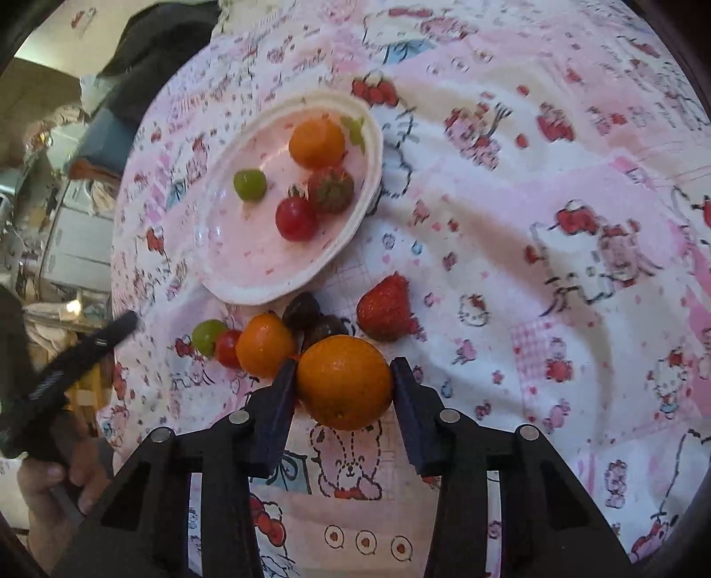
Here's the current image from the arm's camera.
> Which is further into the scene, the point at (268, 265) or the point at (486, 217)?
the point at (268, 265)
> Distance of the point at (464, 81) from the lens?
13.8 cm
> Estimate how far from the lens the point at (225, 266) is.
22.5 cm
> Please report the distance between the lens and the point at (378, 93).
17.3 cm
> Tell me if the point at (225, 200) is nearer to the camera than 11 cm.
no
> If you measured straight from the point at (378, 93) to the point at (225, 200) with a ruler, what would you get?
17.8 cm
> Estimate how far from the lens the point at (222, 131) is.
27.6 cm
